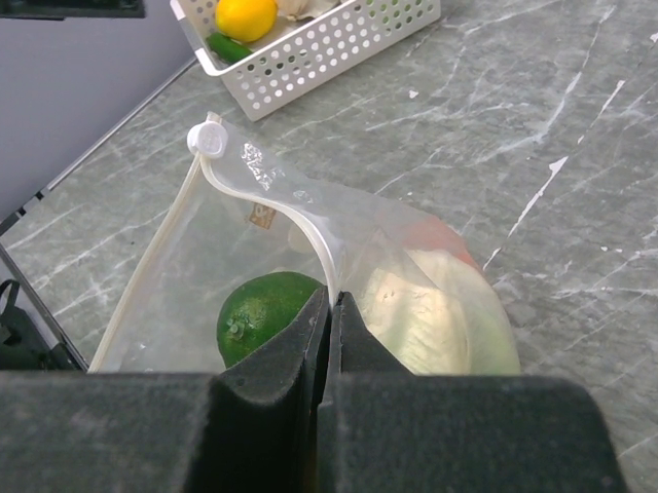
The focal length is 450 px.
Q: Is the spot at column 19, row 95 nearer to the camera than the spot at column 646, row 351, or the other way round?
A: spot at column 646, row 351
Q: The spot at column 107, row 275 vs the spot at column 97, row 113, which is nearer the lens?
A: spot at column 107, row 275
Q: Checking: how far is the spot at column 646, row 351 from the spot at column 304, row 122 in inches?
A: 15.7
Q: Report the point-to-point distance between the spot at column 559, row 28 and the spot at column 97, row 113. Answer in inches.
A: 24.1
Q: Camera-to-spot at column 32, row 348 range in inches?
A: 18.0
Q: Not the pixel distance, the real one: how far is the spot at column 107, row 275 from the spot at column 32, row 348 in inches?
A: 3.8
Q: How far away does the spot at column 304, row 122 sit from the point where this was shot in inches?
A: 20.5
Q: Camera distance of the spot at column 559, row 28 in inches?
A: 18.9
